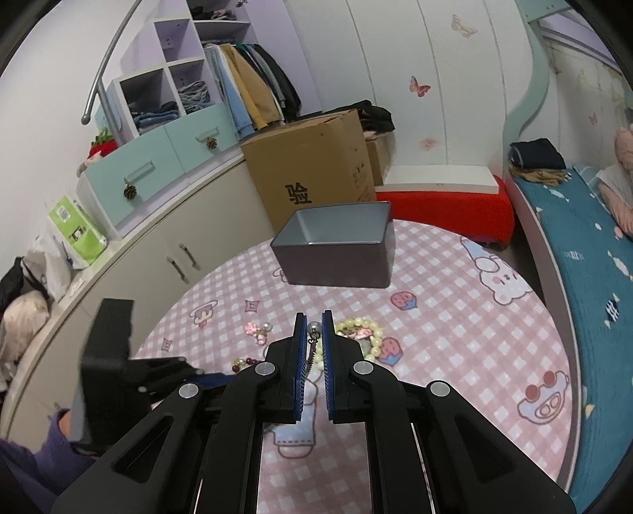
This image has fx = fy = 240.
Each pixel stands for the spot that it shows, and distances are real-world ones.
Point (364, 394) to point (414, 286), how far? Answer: ~230 mm
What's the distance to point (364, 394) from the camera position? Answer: ~70 mm
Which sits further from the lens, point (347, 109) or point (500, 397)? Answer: Point (347, 109)
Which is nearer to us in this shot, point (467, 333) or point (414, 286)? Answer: Point (467, 333)
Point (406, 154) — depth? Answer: ~1351 mm
